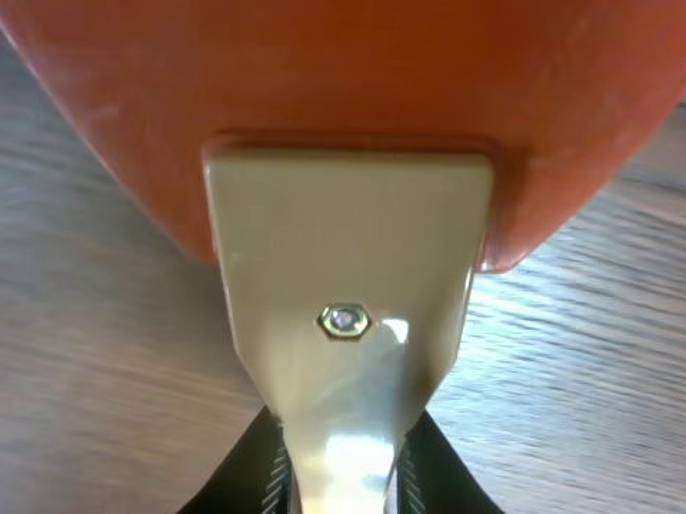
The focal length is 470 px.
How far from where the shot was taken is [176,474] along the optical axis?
0.123 meters

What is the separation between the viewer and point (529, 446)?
107mm

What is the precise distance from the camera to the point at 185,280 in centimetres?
8.7

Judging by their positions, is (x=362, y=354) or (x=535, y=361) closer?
(x=362, y=354)

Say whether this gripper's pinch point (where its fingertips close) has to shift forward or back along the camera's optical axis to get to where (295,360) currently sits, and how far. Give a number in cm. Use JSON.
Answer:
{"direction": "back", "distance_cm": 2.4}

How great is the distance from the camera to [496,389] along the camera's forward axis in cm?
9.7

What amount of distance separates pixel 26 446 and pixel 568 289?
13.6cm

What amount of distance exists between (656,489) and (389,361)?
0.306ft

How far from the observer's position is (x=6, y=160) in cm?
7.6

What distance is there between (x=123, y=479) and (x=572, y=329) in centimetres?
12.0

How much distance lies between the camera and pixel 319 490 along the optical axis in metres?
0.089

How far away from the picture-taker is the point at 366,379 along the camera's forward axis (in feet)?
0.236

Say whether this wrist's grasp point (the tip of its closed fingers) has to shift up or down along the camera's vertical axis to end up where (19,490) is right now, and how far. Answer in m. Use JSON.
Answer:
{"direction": "down", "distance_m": 0.033}

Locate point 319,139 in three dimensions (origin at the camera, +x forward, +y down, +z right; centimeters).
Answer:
(5.6, -1.4, -0.3)

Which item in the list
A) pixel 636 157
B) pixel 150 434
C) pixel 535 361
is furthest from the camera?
pixel 150 434

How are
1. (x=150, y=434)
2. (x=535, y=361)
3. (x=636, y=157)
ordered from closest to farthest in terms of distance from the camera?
(x=636, y=157) < (x=535, y=361) < (x=150, y=434)

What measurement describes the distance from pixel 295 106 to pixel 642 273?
0.067 metres

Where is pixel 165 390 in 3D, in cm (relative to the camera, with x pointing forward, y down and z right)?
(10.5, 3.0, -4.0)

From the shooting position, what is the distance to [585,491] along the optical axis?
0.382 ft

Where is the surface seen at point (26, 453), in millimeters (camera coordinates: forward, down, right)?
(122, 52, -84)

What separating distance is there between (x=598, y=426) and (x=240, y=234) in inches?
3.58

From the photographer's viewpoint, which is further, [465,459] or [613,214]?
[465,459]

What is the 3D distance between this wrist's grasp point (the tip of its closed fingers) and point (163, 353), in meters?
0.041

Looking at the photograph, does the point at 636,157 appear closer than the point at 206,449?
Yes

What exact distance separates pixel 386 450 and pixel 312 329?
0.030 metres

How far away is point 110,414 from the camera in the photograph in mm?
111

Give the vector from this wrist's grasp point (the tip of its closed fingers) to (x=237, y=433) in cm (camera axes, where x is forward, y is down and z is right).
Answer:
(1.7, 0.8, -2.5)
